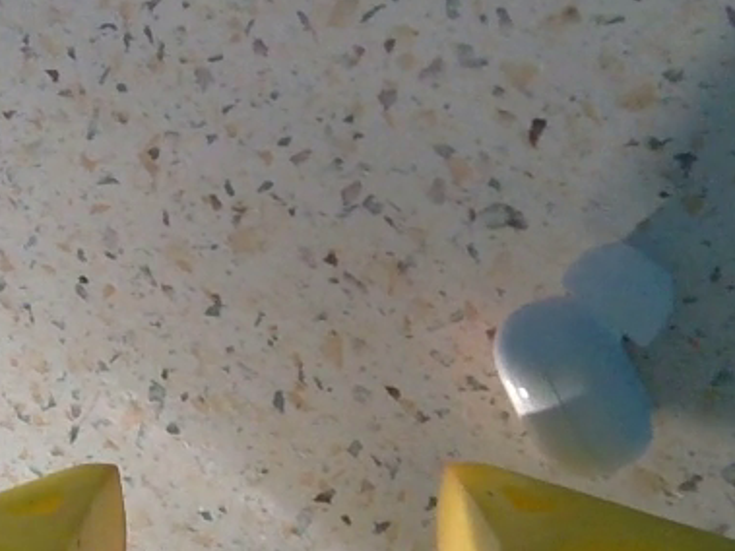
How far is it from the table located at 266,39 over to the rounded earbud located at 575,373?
around 6.2 centimeters
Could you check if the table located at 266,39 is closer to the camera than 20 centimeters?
yes
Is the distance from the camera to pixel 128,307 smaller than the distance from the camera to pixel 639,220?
no
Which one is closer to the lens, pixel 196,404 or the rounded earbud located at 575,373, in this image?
the rounded earbud located at 575,373
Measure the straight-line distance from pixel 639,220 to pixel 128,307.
around 7.6 centimeters
